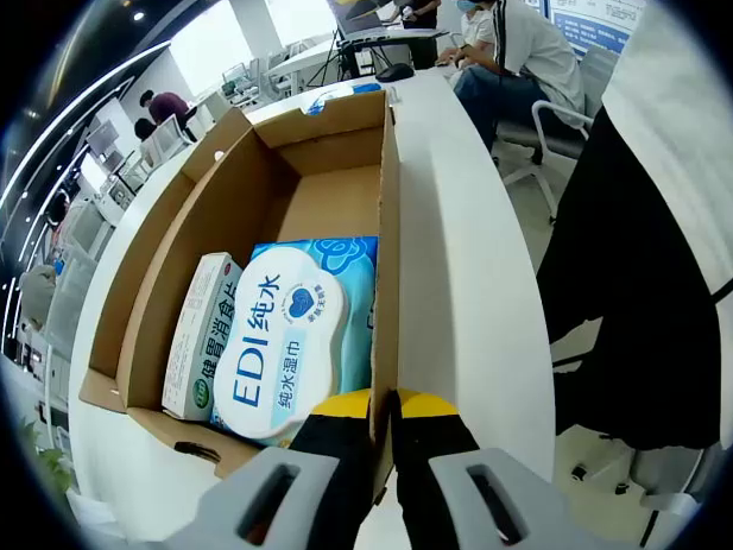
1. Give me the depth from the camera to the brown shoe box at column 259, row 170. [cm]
The camera is 24.5 centimeters from the brown shoe box at column 259, row 170.
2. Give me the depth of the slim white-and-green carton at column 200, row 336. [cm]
The camera is 13.1 centimeters from the slim white-and-green carton at column 200, row 336.
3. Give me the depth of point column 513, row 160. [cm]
The camera is 127.3 centimeters from point column 513, row 160.
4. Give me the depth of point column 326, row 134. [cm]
The camera is 24.0 centimeters from point column 326, row 134.
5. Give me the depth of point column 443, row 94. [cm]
The camera is 37.0 centimeters from point column 443, row 94.
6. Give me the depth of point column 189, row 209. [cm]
The camera is 16.0 centimeters from point column 189, row 209.
